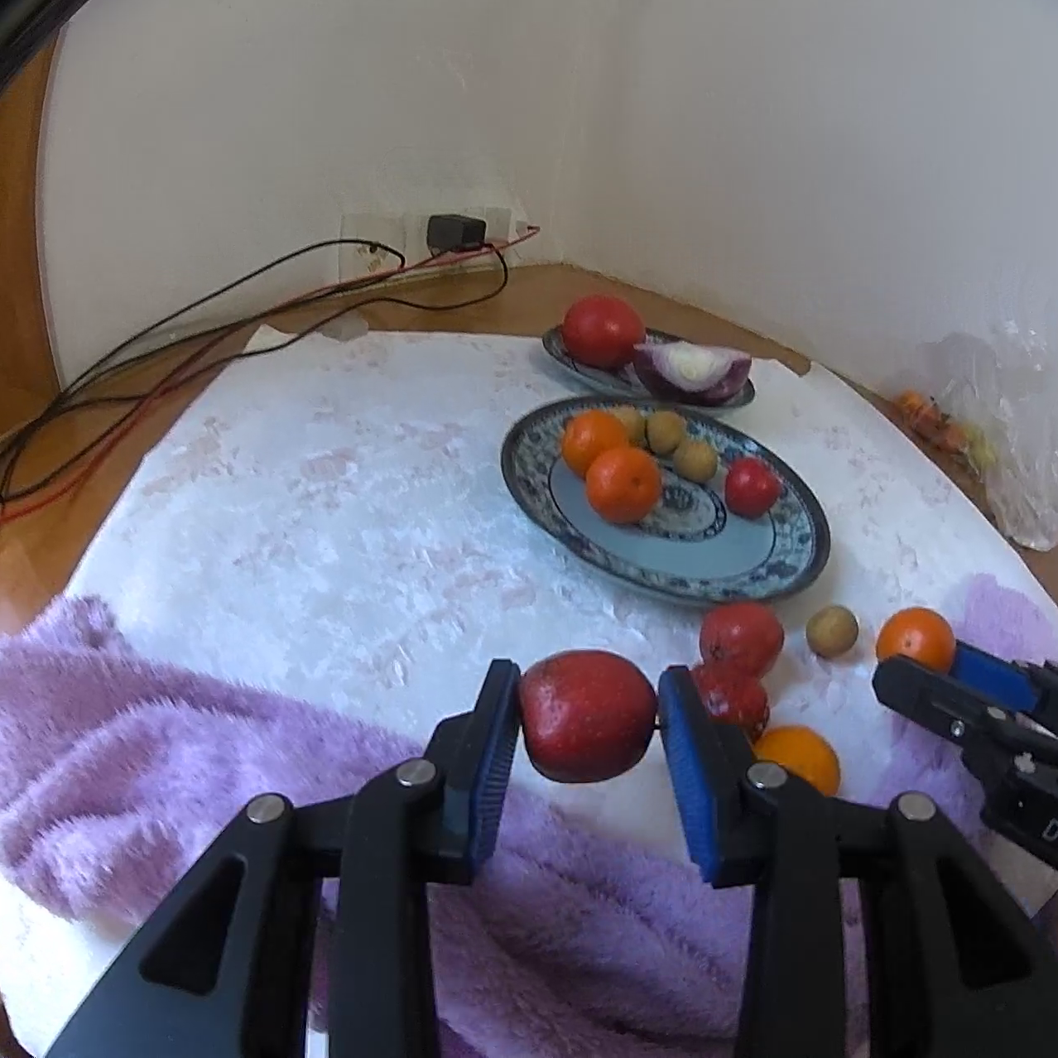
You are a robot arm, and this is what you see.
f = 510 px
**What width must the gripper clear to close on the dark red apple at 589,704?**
29 mm

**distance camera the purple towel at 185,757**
95 mm

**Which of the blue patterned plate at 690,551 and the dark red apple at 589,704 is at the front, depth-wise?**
the dark red apple

